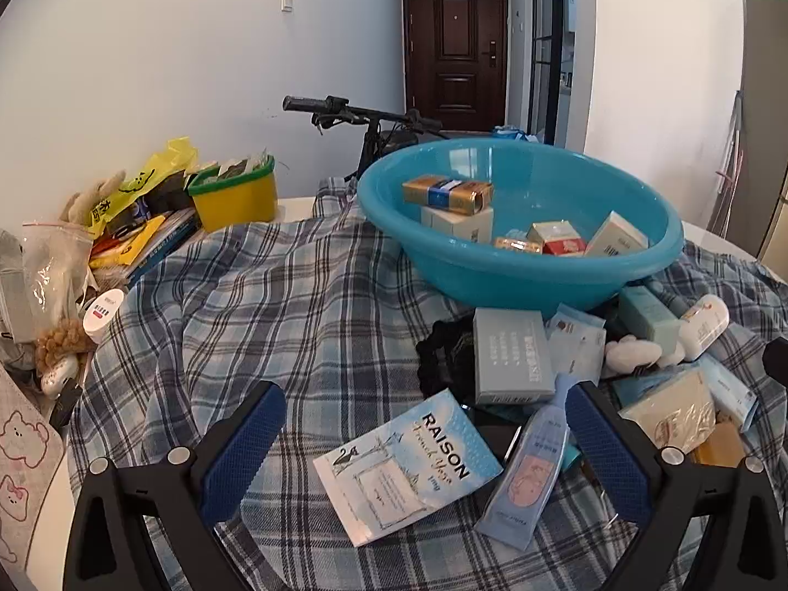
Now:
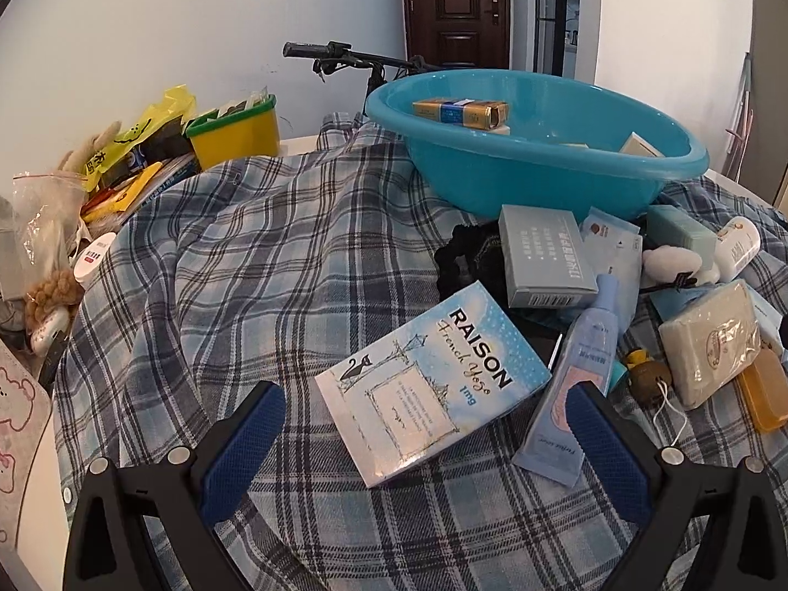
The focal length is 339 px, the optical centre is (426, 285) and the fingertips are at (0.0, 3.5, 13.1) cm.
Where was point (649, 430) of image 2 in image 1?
[597, 503]
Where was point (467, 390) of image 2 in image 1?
[434, 479]
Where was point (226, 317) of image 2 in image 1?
[232, 392]
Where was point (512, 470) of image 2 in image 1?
[473, 535]
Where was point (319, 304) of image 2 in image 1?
[314, 390]
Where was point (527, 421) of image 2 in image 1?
[489, 496]
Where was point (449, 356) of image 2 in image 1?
[420, 452]
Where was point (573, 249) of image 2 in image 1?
[536, 352]
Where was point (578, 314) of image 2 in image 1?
[537, 409]
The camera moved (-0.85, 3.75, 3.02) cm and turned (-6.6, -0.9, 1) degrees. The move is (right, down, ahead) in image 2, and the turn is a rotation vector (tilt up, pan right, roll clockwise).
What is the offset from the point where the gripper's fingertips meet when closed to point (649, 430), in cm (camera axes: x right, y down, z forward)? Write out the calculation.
Same point in image 1: (597, 503)
Lens distortion: large, but it has little effect on this depth
Without the rotation = (597, 503) rotated by (6.6, 0.9, -1) degrees = (596, 450)
Shift in x = 596 - 649 = -53 px
Pixels from centre = 596 - 426 = 170 px
Depth = (focal length * move right - pixels from centre * move ahead) / shift = (339 * (-0.85) - 170 * 3.02) / (-53) = (-288.15 - 513.4) / (-53) = -801.55 / (-53) = 15.1 cm
Right of the camera: about 12.9 cm
Down from the camera: about 8.4 cm
Offset = (right, down, depth) - fingertips = (12.9, 8.4, 15.1) - (0.0, 3.5, 13.1) = (12.9, 4.9, 2.0) cm
Between the fingers? no
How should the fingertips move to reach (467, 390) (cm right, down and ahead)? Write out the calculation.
Same point in image 1: (434, 479)
Lens distortion: too large to triangulate
Depth: about 12.9 cm
Right of the camera: about 1.6 cm
Down from the camera: about 4.2 cm
Offset = (right, down, depth) - fingertips = (1.6, 4.2, 12.9) - (0.0, 3.5, 13.1) = (1.6, 0.7, -0.2) cm
Between the fingers? yes
